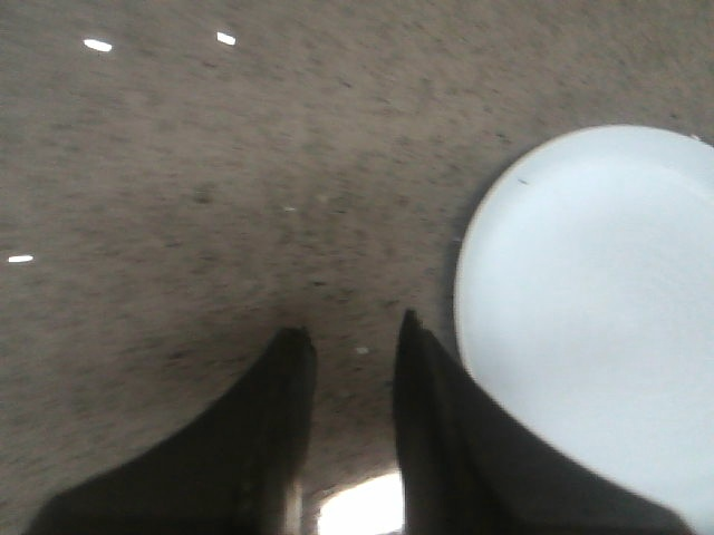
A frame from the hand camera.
(1) need distance the surface at (x=408, y=149) to the surface at (x=372, y=156)
Round it.
Solution: 0.02 m
(2) Tell me how far into the scene the surface at (x=233, y=163) sits, measured from the camera. Round it.
Solution: 0.24 m
(3) Tell me if the surface at (x=695, y=81) is nearer to the camera than 0.7 m.
Solution: Yep
(4) depth of the surface at (x=372, y=156)
Round it.
Solution: 0.25 m
(5) How far away does the surface at (x=582, y=169) sit from the point where this was shot? Round it.
Solution: 0.26 m
